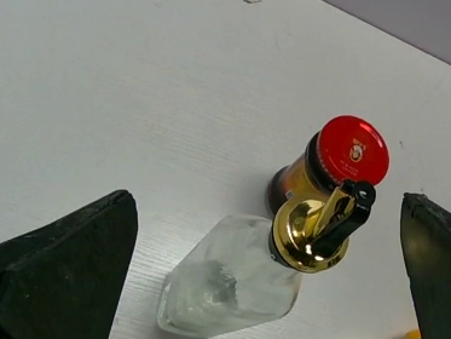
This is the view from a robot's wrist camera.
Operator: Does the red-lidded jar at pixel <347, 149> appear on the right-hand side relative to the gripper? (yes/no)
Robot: yes
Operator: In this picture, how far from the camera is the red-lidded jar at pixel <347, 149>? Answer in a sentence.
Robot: It's roughly 39.3 centimetres from the lens.
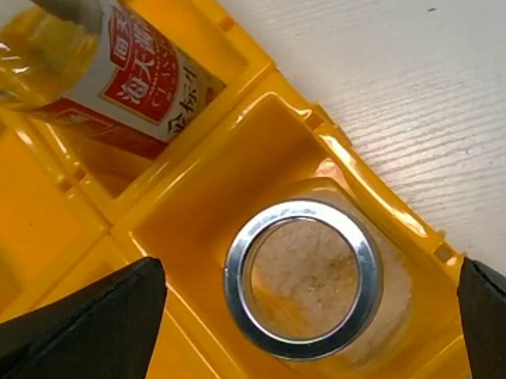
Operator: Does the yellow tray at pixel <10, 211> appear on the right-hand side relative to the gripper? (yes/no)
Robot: no
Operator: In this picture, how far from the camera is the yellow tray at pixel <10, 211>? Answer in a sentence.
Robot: It's roughly 38.2 centimetres from the lens.
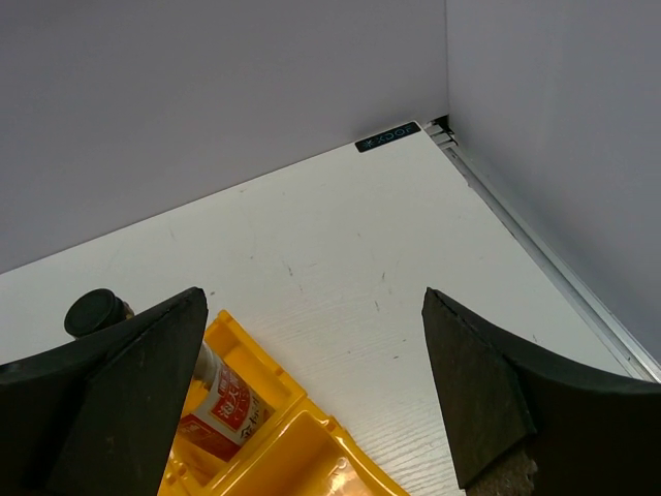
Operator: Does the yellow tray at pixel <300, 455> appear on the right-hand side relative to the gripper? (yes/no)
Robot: no
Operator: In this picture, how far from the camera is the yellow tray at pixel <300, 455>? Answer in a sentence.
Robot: It's roughly 36.3 centimetres from the lens.
